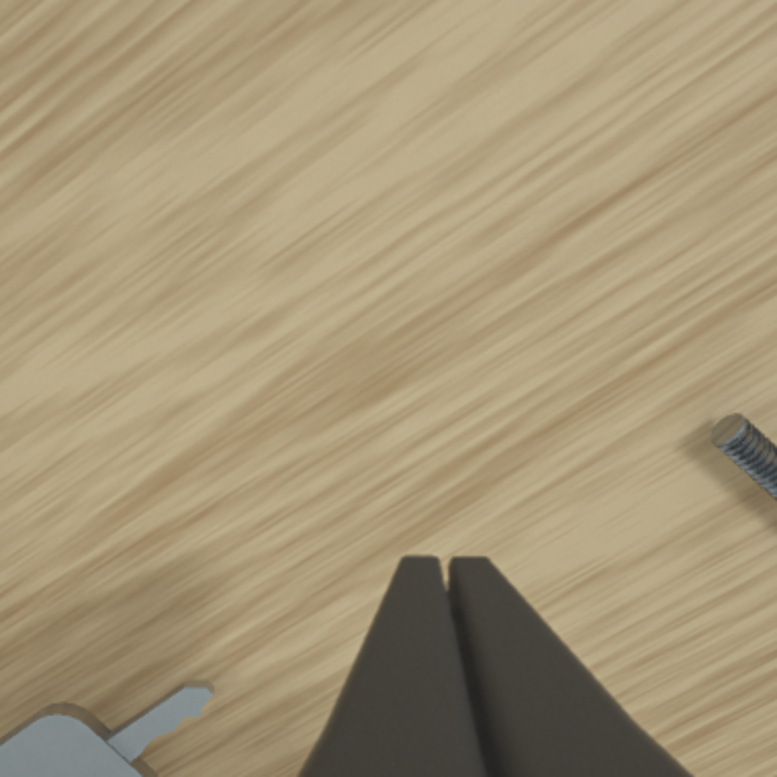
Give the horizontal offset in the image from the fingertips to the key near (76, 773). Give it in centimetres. left 5.6 cm
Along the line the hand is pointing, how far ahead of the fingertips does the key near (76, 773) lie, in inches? approximately 1.8 in
